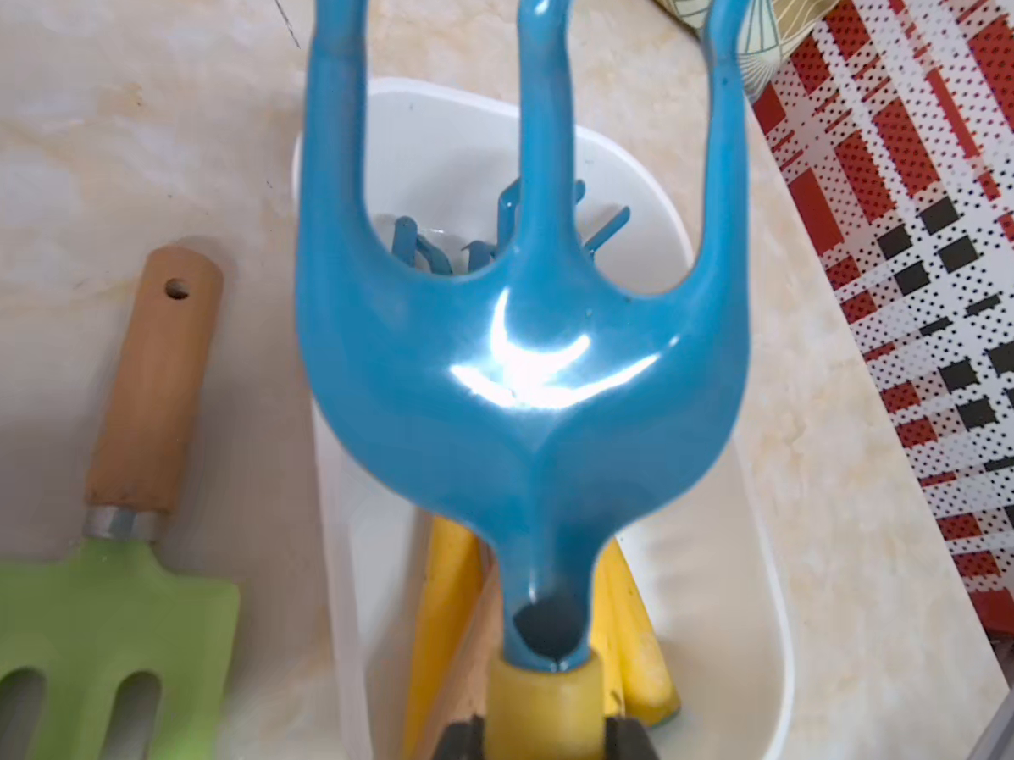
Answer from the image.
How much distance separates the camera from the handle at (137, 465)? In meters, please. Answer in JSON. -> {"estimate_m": 0.168}
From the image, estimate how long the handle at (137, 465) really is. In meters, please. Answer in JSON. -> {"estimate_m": 0.080}
